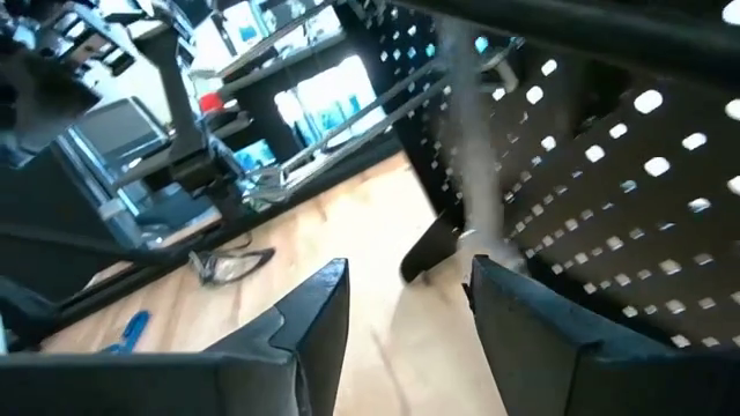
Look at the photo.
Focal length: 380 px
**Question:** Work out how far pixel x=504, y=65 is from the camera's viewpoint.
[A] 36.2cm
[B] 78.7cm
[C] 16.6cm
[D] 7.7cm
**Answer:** C

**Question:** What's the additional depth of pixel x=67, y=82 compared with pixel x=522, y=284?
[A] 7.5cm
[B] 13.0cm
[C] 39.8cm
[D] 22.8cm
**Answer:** D

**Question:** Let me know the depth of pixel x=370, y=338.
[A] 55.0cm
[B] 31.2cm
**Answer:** B

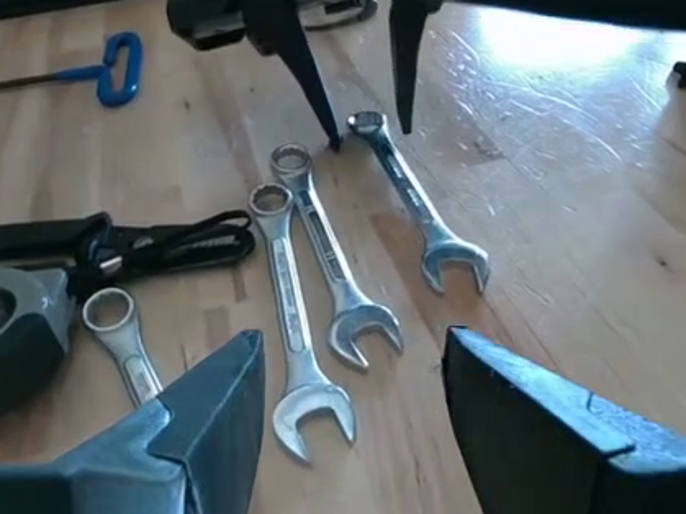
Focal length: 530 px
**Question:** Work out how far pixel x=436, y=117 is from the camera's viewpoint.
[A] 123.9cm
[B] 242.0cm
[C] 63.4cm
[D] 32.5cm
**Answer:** D

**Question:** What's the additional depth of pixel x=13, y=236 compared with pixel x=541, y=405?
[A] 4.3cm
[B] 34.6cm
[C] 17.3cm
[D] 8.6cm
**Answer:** C

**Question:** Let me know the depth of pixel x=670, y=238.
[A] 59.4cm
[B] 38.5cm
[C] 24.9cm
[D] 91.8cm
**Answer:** C

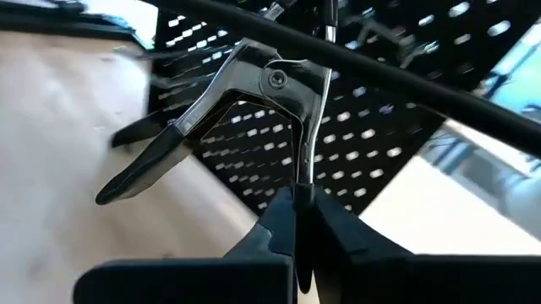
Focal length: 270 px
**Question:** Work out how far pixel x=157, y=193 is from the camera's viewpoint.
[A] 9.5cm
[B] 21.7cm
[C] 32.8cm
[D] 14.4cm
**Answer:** C

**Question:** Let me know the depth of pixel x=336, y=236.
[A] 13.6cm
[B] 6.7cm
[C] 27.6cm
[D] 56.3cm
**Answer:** B

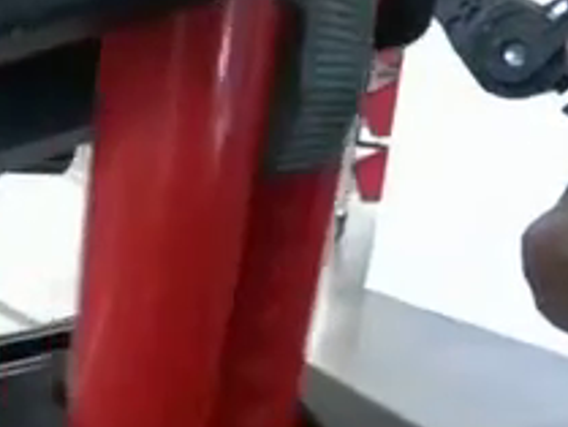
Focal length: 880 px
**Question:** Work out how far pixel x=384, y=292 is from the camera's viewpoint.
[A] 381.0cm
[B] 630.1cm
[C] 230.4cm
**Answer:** A

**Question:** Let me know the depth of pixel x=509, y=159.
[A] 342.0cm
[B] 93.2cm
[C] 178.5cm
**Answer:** A

